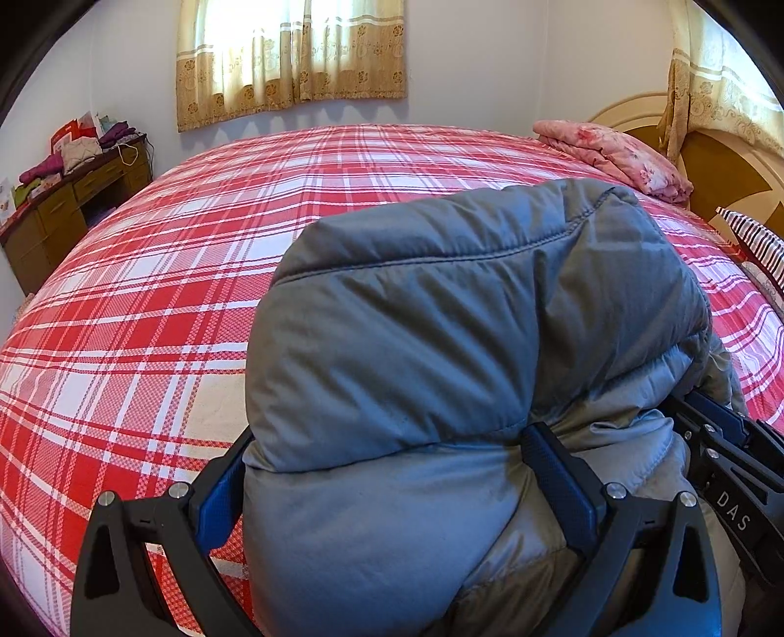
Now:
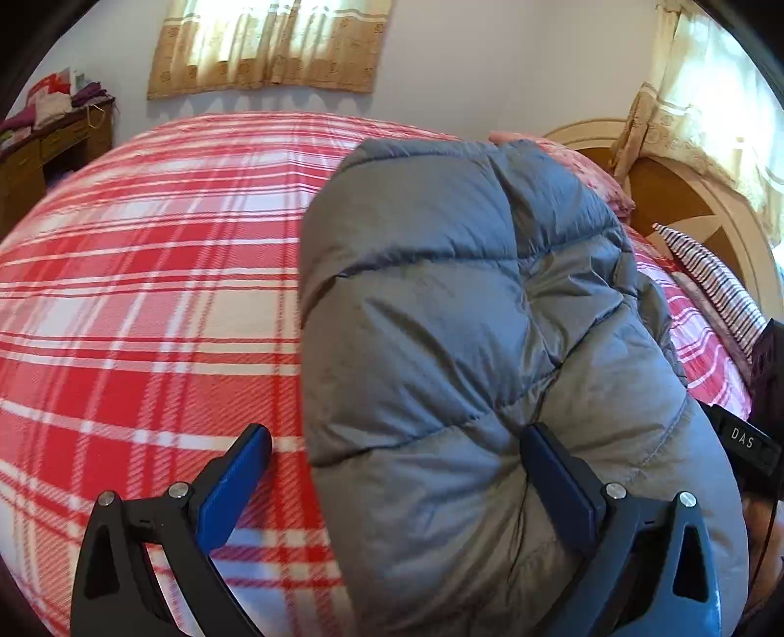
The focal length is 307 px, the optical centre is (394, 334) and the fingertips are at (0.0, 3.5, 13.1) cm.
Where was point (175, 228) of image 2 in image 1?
[175, 289]
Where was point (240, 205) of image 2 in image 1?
[243, 252]
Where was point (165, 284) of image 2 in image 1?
[157, 364]
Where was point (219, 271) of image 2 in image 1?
[208, 347]
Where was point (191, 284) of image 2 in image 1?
[180, 365]
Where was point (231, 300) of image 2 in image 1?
[215, 389]
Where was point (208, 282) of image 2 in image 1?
[195, 364]
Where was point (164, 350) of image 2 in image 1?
[151, 448]
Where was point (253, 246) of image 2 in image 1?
[247, 310]
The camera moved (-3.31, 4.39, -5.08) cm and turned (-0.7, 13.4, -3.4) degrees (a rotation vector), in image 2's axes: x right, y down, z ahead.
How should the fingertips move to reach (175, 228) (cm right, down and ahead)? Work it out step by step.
In image 1: (175, 289)
Lens distortion: noticeable, but triangulation still works here
Corrected for the turn = (175, 289) rotated by (0.7, -13.4, 3.4) degrees = (46, 255)
Shift in x = 46 - 175 = -129 px
Pixels from centre = 46 - 394 = -348 px
Depth = (focal length * move right - pixels from centre * move ahead) / shift = (307 * (-3.31) - (-348) * (-5.08)) / (-129) = (-1016.17 - 1767.84) / (-129) = -2784.01 / (-129) = 21.6 cm
Right of the camera ~ -20.2 cm
Down from the camera ~ -9.8 cm
From the fingertips = (right, down, depth) - fingertips = (-20.2, -9.8, 21.6) - (0.0, 3.5, 13.1) = (-20.2, -13.3, 8.5) cm
Between the fingers? no
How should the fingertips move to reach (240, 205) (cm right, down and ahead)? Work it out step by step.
In image 1: (243, 252)
Lens distortion: too large to triangulate
Depth ~ 26.8 cm
Right of the camera ~ -15.9 cm
Down from the camera ~ -13.4 cm
From the fingertips = (right, down, depth) - fingertips = (-15.9, -13.4, 26.8) - (0.0, 3.5, 13.1) = (-15.9, -16.9, 13.7) cm
Between the fingers? no
